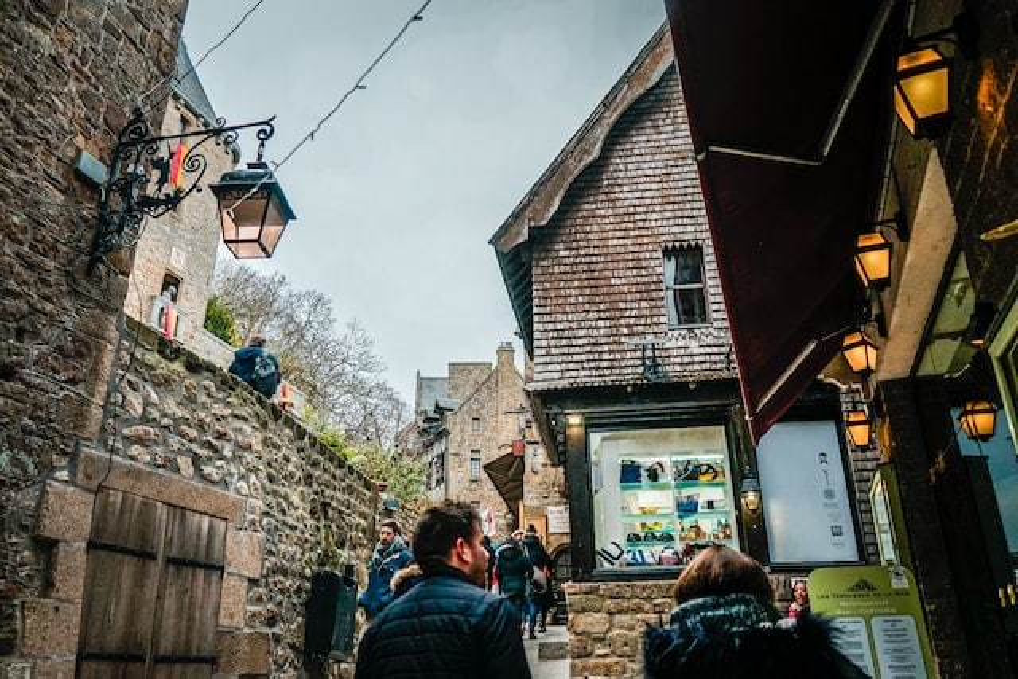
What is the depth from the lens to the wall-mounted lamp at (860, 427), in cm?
694.9
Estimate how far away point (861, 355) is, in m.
5.72
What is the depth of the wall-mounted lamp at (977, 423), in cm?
508.2
